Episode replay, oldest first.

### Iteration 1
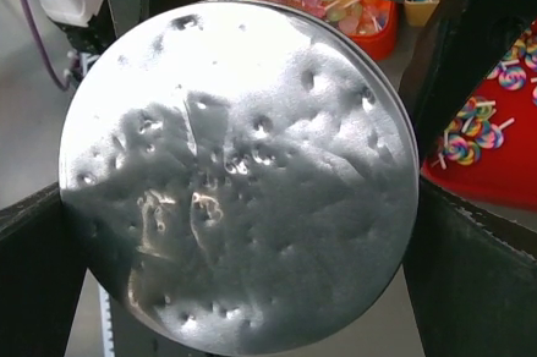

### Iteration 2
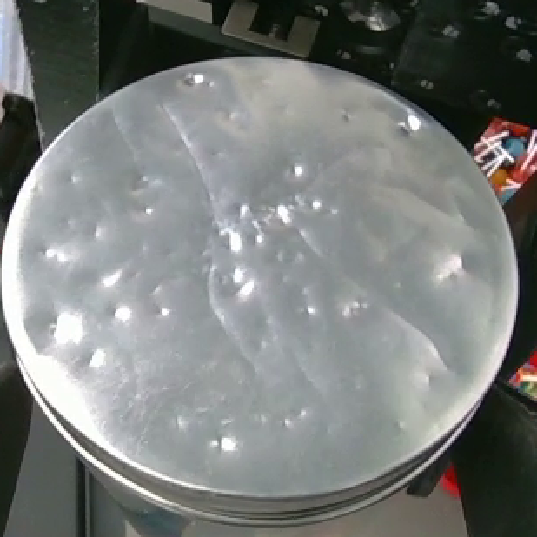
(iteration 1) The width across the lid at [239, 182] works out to 80 mm.
